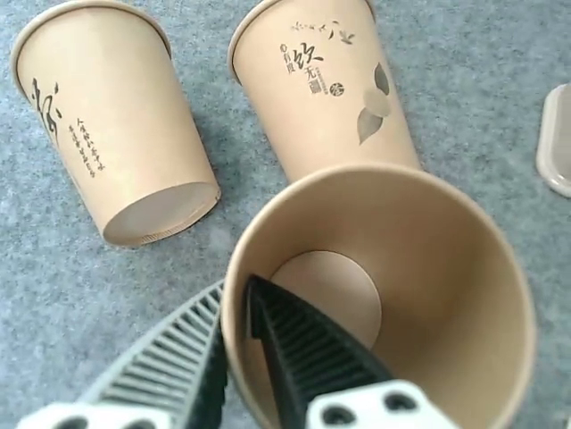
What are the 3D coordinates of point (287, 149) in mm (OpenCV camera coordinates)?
(2, -28, 171)

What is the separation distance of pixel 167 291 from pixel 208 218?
41 mm

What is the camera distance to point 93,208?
0.162 m

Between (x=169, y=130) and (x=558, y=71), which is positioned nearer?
(x=169, y=130)

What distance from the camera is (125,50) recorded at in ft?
0.550

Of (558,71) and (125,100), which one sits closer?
(125,100)

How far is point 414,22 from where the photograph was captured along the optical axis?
0.841ft

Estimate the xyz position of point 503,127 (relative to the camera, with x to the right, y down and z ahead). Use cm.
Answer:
(12.1, -4.9, 22.3)

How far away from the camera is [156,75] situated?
0.567 ft

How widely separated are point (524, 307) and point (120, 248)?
0.574 ft

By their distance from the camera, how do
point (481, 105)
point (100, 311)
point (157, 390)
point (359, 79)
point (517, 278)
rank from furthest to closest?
point (481, 105) > point (100, 311) > point (359, 79) > point (517, 278) > point (157, 390)

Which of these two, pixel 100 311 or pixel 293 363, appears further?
pixel 100 311

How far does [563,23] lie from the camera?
0.252m

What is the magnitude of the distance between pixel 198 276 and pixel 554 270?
0.170 m

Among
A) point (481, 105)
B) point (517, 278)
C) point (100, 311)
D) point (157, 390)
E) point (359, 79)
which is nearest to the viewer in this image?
point (157, 390)

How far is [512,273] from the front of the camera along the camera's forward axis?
0.109 metres

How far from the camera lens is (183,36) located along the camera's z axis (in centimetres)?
25.8

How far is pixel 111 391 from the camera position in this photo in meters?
0.080

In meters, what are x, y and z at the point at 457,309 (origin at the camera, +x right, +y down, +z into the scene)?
(0.055, 0.030, 0.128)

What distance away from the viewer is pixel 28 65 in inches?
6.55

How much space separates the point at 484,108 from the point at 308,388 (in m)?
0.206

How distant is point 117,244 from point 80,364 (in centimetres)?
5.7
